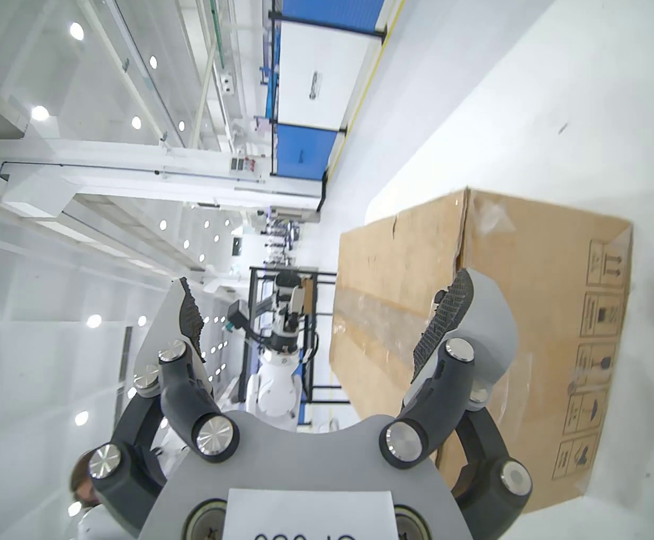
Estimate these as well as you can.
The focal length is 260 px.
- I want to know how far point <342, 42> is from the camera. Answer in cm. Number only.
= 255.5
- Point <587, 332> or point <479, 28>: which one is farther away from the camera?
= point <479, 28>
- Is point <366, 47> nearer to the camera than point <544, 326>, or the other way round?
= point <544, 326>
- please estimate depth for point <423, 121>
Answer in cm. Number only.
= 170.6
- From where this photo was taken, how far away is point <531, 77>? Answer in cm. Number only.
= 26.9
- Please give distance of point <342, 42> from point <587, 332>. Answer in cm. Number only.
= 340.8
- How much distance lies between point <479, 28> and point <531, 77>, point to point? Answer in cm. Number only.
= 143.6
